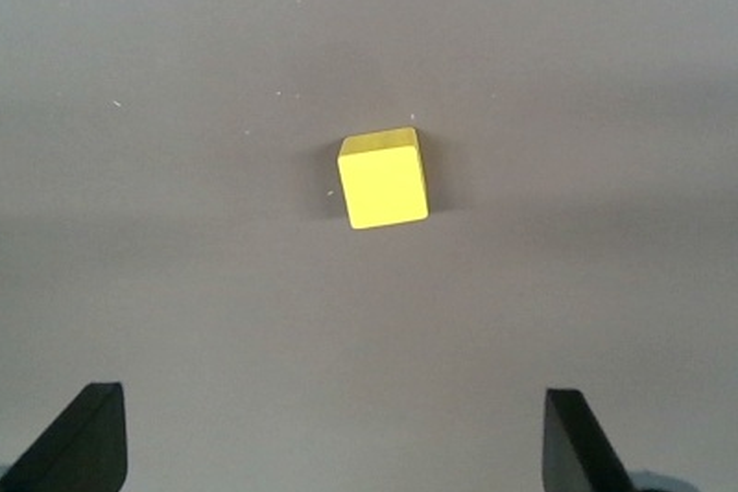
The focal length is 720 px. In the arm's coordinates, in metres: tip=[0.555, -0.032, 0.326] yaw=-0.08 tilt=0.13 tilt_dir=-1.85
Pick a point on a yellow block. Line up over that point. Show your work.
Yellow block: pixel (380, 172)
Going straight down, the gripper lands at: (379, 117)
Offset right in the picture ≈ 0.002 m
Offset up in the picture ≈ -0.024 m
Picture right, in the arm's axes = (cos(yaw), sin(yaw)) = (cos(-0.08), sin(-0.08)) = (0.997, -0.080)
Picture up, in the arm's axes = (-sin(yaw), cos(yaw)) = (0.080, 0.997)
Move = offset right × picture right + offset up × picture up = 0.002 × (0.997, -0.080) + (-0.024) × (0.080, 0.997) = (0.000, -0.024) m
Target = tip + move = (0.555, -0.032) + (0.000, -0.024) = (0.555, -0.056) m
Distance to move = √(0.000² + (-0.024)²) = 0.024 m
Lined up to begin with (within 0.02 m)? 0.024 ≥ 0.02, so no
